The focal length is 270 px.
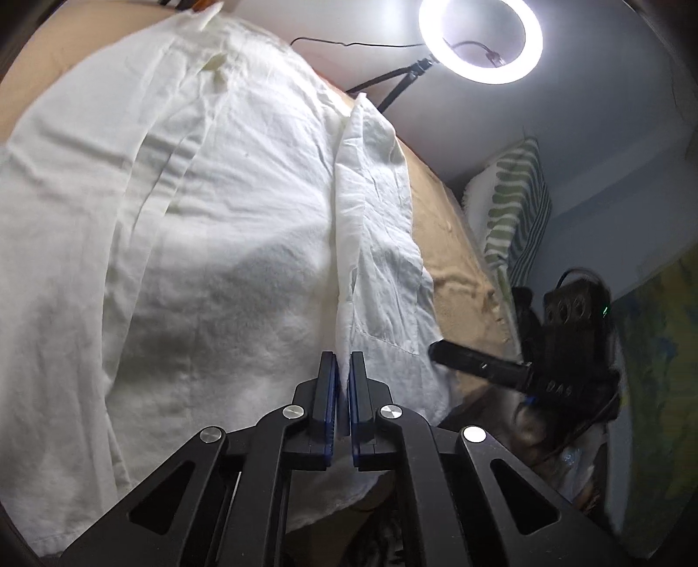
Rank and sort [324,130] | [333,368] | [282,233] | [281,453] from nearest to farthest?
[281,453]
[333,368]
[282,233]
[324,130]

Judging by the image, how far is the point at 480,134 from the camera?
644 mm

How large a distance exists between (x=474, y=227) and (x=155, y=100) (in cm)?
85.1

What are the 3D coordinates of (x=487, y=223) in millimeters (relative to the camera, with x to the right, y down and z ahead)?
(457, -208, 750)

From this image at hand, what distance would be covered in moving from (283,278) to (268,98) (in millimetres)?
207

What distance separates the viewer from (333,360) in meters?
0.116

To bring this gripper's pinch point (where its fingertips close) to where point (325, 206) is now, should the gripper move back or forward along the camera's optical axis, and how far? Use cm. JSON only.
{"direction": "forward", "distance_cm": 5.8}

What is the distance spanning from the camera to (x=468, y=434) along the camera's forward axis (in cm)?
6.5

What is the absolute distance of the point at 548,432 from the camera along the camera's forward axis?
0.151 meters

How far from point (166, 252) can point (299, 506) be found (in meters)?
0.121

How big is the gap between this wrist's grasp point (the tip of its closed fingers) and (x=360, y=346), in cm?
1.7

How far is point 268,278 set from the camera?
0.117m

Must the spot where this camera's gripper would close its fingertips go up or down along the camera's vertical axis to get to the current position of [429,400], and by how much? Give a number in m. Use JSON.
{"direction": "down", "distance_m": 0.048}

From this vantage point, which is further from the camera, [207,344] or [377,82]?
[377,82]

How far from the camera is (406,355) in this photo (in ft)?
0.578

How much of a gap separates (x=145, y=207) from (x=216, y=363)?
0.071 meters

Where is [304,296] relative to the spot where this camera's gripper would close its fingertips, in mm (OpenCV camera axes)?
(-20, -31, 3)

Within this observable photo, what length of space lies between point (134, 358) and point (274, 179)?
14.0cm

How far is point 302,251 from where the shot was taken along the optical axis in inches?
5.79

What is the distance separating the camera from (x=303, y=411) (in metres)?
0.080

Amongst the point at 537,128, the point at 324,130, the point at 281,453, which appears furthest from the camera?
the point at 537,128

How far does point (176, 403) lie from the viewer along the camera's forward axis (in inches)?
2.77

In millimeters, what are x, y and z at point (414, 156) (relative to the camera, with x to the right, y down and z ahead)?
(166, -315, 569)

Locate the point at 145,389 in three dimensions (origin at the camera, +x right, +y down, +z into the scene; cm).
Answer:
(-6.3, 3.2, 6.3)

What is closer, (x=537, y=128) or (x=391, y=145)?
(x=391, y=145)

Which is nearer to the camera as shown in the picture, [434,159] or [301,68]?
[301,68]

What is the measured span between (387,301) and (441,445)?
0.399 ft
